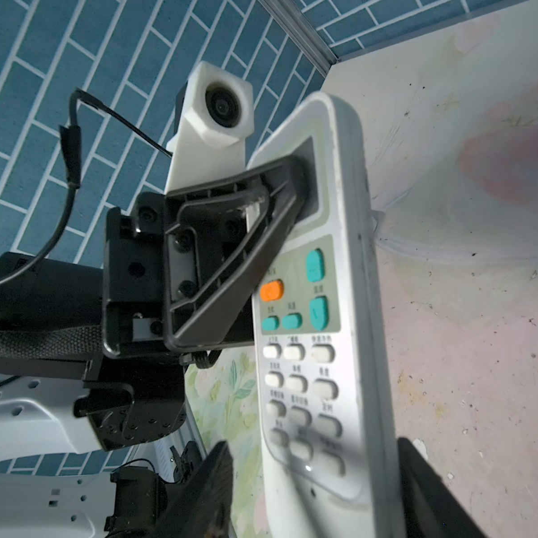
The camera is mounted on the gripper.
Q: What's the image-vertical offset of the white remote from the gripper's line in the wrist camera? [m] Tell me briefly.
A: 0.016 meters up in the wrist view.
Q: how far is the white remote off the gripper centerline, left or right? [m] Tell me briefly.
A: 0.007 meters to the right, more or less.
